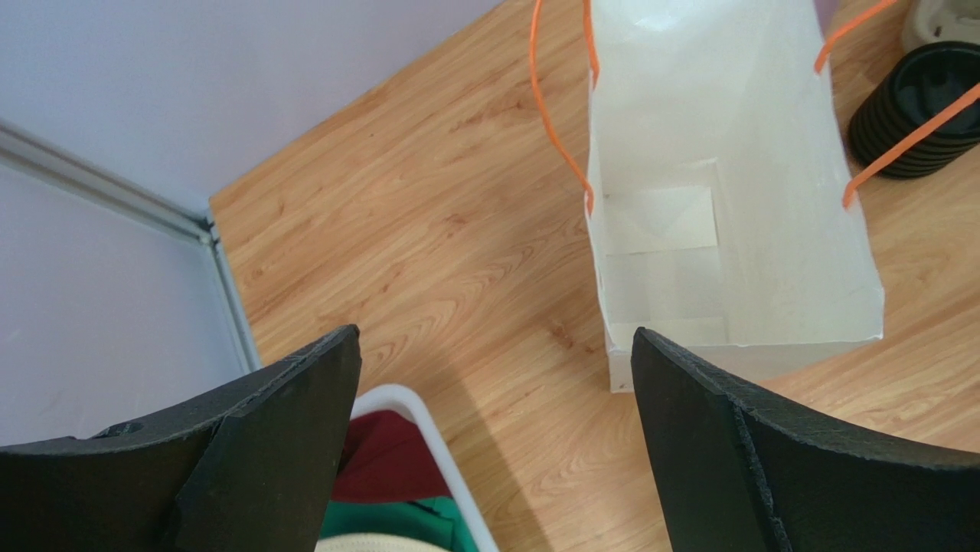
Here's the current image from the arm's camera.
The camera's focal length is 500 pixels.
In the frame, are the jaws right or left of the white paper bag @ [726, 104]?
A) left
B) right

A

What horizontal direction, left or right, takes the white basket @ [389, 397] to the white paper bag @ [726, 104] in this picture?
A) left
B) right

B

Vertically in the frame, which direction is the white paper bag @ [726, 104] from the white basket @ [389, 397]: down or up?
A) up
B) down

A

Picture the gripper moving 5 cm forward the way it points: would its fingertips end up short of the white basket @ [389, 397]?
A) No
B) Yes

B

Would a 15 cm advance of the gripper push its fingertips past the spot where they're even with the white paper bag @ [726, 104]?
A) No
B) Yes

A

